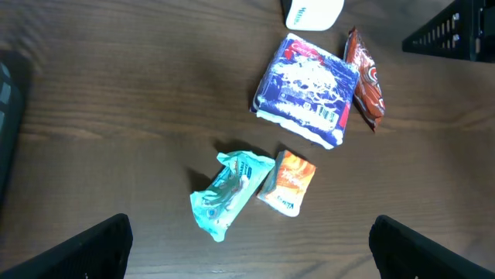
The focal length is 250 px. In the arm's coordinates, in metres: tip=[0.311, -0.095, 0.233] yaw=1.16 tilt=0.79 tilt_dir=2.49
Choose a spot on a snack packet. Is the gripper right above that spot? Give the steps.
Snack packet: at (282, 192)
Spot straight below the gripper: (206, 221)
Error right in the image ≈ 0.094 m
Error up in the image ≈ 0.035 m
Image right, in the arm's axes = (cos(yaw), sin(yaw)) = (cos(1.16), sin(1.16)) = (0.399, 0.917)
Image up, in the arm's axes = (-sin(yaw), cos(yaw)) = (-0.917, 0.399)
Move = error right × image right + error up × image up = 0.094 × (0.399, 0.917) + 0.035 × (-0.917, 0.399) = (0.005, 0.100) m
Target = tip + move = (0.311, -0.095) + (0.005, 0.100) = (0.316, 0.005) m
Length of the move = √(0.005² + 0.100²) = 0.100 m
Lined up (within 0.02 m)? 0.100 ≥ 0.02, so no
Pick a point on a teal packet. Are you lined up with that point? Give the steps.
Teal packet: at (219, 202)
Spot straight below the gripper: (206, 221)
Error right in the image ≈ 0.014 m
Error up in the image ≈ 0.021 m
Image right, in the arm's axes = (cos(yaw), sin(yaw)) = (cos(1.16), sin(1.16)) = (0.399, 0.917)
Image up, in the arm's axes = (-sin(yaw), cos(yaw)) = (-0.917, 0.399)
Move = error right × image right + error up × image up = 0.014 × (0.399, 0.917) + 0.021 × (-0.917, 0.399) = (-0.014, 0.021) m
Target = tip + move = (0.311, -0.095) + (-0.014, 0.021) = (0.297, -0.074) m
Length of the move = √((-0.014)² + 0.021²) = 0.025 m
Lined up (within 0.02 m)? 0.025 ≥ 0.02, so no
